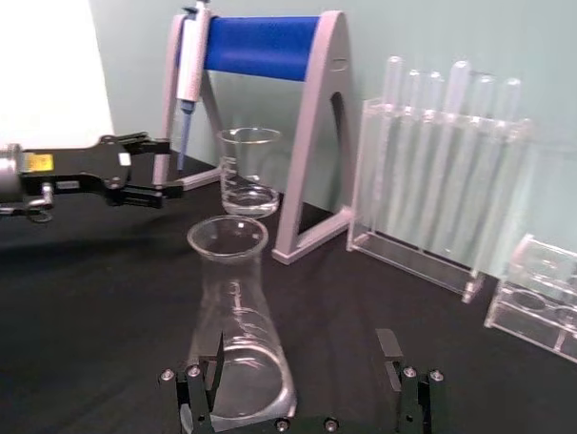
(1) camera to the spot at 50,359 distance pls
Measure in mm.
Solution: 311 mm
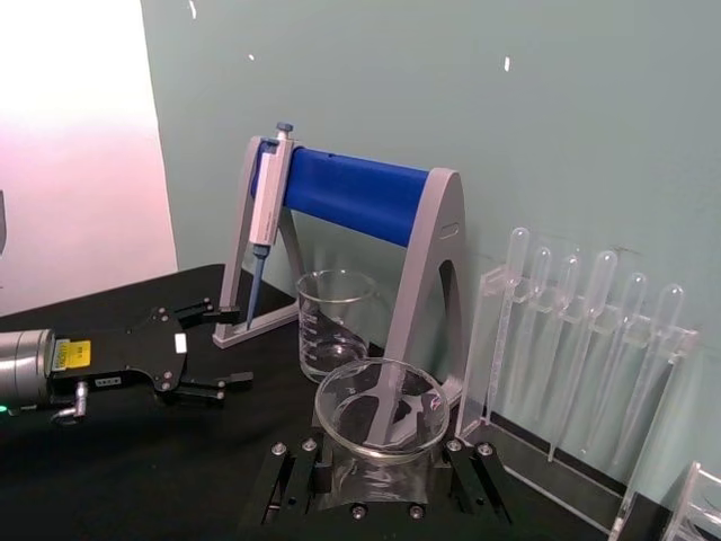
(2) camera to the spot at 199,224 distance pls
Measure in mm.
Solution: 961 mm
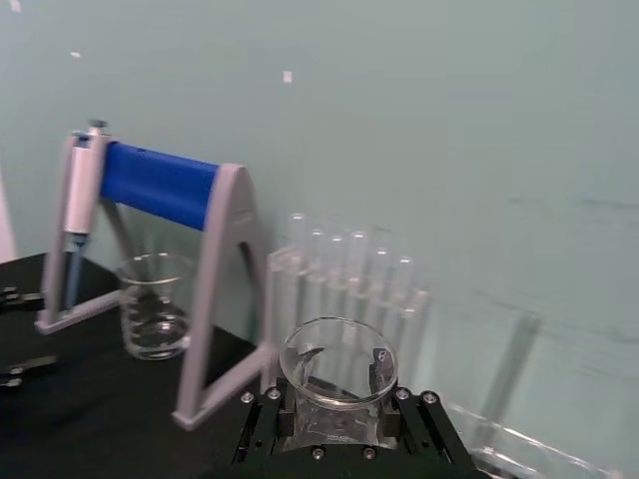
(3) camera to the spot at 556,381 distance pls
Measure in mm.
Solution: 350 mm
